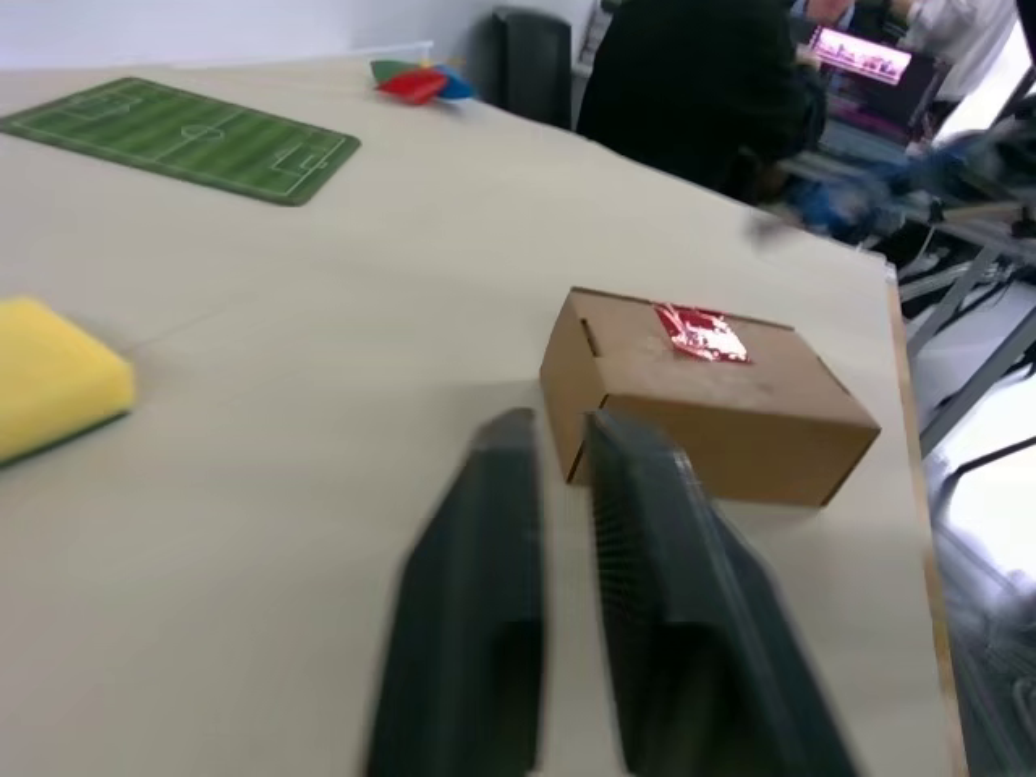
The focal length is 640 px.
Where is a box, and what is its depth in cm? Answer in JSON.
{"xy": [711, 403], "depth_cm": 26.6}
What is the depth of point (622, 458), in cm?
7.6
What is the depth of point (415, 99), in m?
0.699
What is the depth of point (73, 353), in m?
0.236
